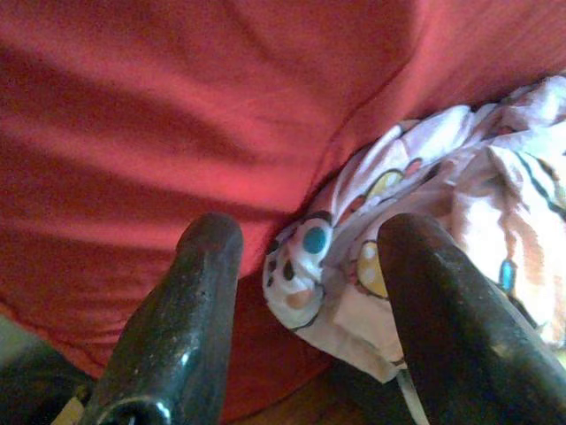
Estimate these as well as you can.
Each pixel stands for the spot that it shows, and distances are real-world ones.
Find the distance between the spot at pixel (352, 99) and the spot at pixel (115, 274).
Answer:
I'd say 19.5 cm.
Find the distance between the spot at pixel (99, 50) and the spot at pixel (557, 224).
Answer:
I'd say 41.7 cm.
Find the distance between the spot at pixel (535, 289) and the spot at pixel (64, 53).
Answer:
I'd say 37.9 cm.
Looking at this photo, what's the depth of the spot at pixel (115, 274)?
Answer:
Roughly 23.5 cm.
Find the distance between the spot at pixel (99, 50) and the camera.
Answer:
About 11.0 cm.
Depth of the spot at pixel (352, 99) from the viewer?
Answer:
About 23.8 cm.
